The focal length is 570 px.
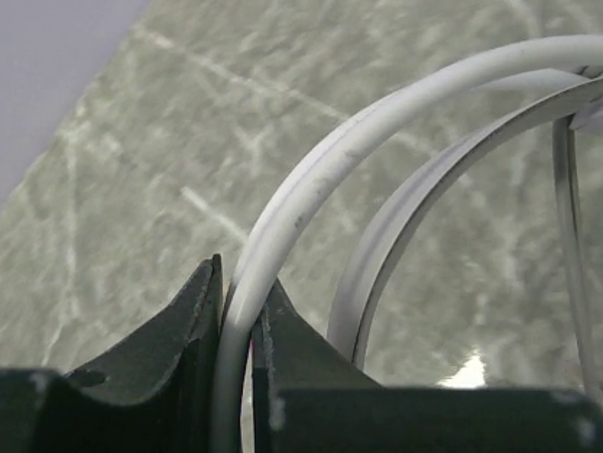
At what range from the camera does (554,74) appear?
0.473ft

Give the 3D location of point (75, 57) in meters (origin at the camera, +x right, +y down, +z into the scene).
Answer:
(-0.207, -0.156, 0.502)

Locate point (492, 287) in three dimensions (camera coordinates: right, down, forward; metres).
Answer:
(0.109, 0.035, 0.334)

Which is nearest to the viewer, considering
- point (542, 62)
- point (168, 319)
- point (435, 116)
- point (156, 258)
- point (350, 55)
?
point (168, 319)

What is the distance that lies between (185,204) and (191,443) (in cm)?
36.0

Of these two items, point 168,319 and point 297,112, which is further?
point 297,112

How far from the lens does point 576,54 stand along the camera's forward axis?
13.3 cm

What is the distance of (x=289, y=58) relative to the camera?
428mm

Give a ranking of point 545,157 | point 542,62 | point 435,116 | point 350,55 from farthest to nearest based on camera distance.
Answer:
point 350,55
point 435,116
point 545,157
point 542,62

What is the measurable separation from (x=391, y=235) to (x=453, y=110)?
0.821 ft

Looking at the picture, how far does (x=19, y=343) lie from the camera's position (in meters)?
0.49

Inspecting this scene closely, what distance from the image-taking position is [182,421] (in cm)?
8.3

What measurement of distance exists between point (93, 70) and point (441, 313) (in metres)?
0.39

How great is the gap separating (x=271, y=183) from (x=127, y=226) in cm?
13.7

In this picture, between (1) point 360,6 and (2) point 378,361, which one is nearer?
(2) point 378,361

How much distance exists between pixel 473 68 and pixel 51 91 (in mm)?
475

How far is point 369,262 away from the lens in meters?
0.14

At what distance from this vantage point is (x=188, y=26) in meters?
0.48

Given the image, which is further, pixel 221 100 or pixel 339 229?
pixel 221 100

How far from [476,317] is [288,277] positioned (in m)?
0.12

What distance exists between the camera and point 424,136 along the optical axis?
37.0 centimetres

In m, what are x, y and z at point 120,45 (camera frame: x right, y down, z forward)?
(-0.169, -0.169, 0.515)

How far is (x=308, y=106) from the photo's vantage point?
1.354ft
